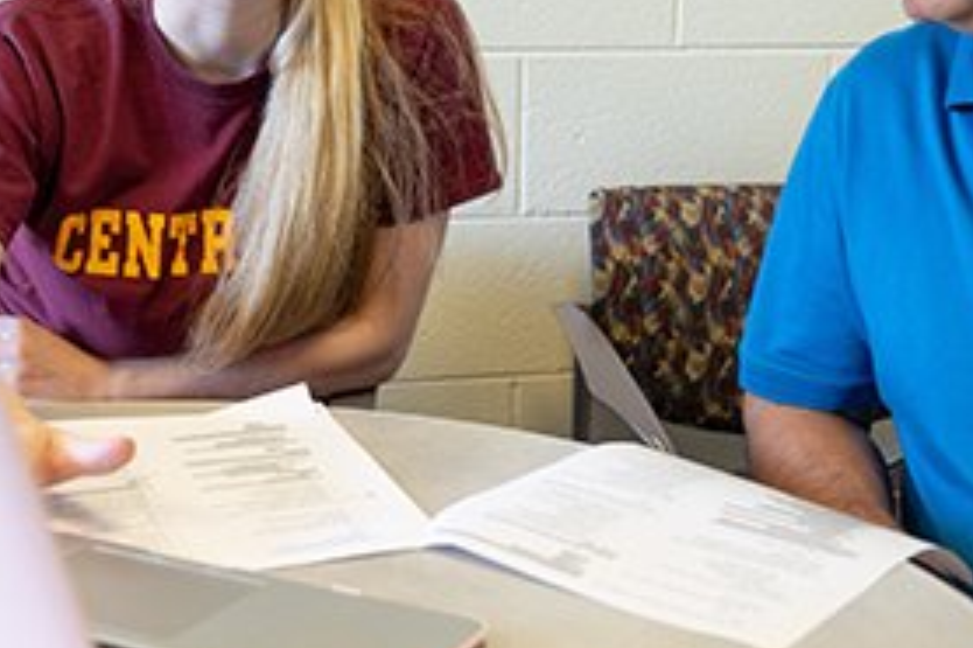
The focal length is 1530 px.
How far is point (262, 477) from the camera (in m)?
1.003
